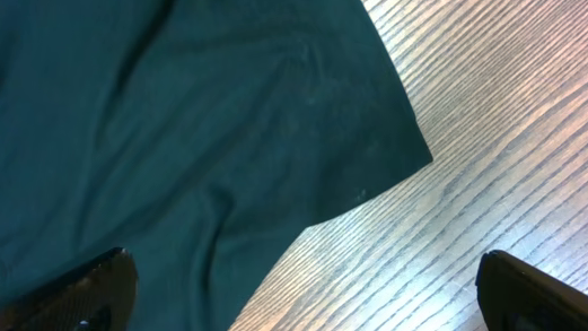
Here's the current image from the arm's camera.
**How far past the fingertips, in the pointing direction, is the dark fabric at pixel <182, 115>? (Unit: meters) Answer in a sentence.**
The approach-axis offset between the TCP and the dark fabric at pixel <182, 115> is 0.203 m.

**Left/right offset of the dark fabric at pixel <182, 115> with respect to the end effector? (Unit: meters) Answer in a sentence.**
I need to move sideways to line up with the dark fabric at pixel <182, 115>, and the move is 0.101 m to the left.

